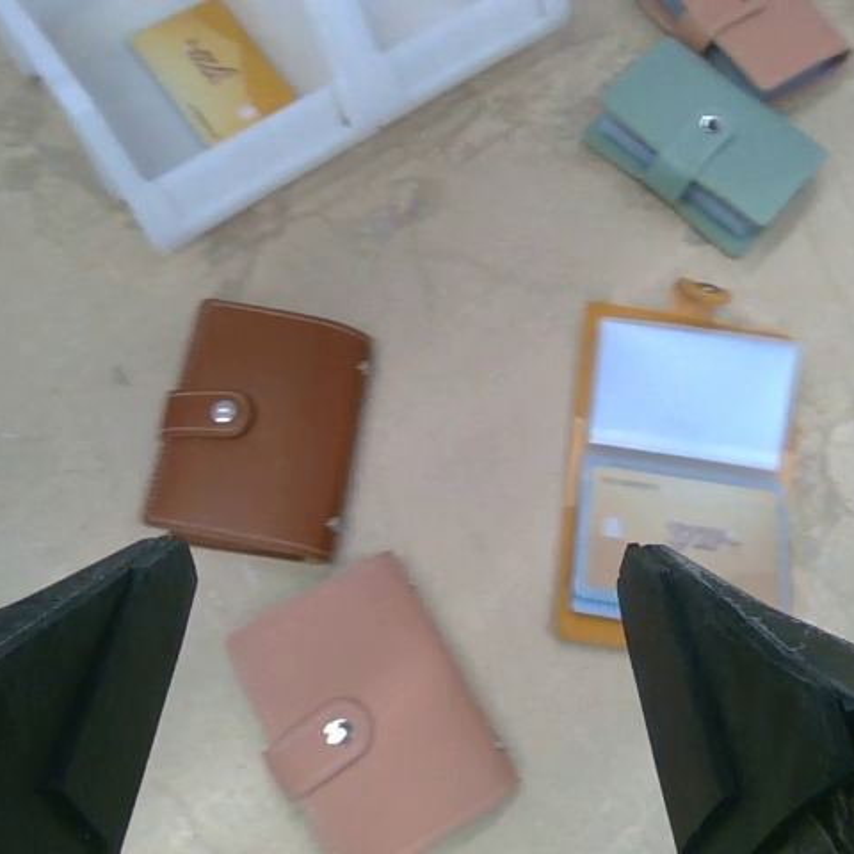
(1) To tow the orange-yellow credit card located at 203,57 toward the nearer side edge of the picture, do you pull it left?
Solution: yes
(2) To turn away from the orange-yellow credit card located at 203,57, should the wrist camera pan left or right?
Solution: right
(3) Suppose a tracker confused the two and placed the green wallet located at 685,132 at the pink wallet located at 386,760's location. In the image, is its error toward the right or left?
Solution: left
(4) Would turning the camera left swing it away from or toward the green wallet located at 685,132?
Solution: away from
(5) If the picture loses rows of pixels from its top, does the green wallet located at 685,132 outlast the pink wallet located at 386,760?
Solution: no
